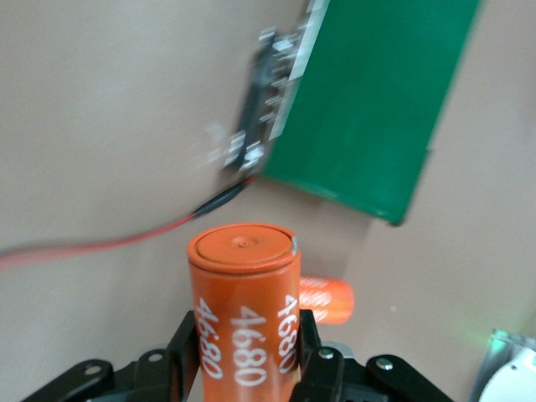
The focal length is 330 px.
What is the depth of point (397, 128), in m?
0.29
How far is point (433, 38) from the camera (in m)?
0.29
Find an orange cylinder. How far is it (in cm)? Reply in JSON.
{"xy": [244, 264], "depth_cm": 11.4}
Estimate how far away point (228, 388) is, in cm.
12.7
